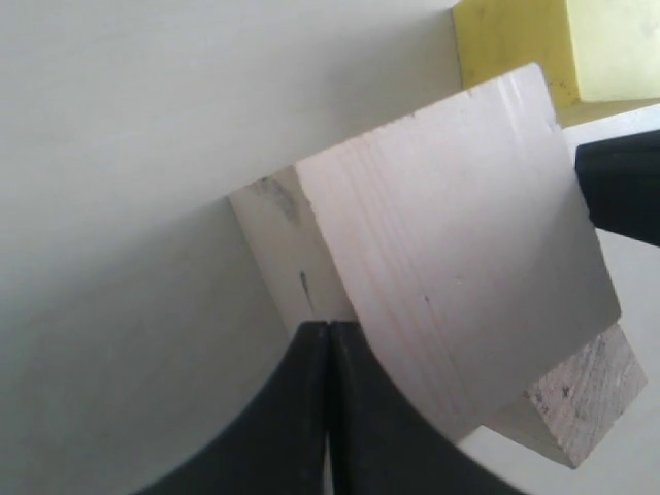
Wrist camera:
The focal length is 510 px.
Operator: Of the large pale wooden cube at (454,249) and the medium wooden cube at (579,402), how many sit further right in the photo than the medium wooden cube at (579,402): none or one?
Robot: none
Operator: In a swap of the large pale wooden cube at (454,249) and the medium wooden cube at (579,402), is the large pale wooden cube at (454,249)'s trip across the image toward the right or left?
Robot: right
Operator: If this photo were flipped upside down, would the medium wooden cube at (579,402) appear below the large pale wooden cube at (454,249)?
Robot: no
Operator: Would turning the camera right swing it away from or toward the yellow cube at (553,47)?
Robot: toward
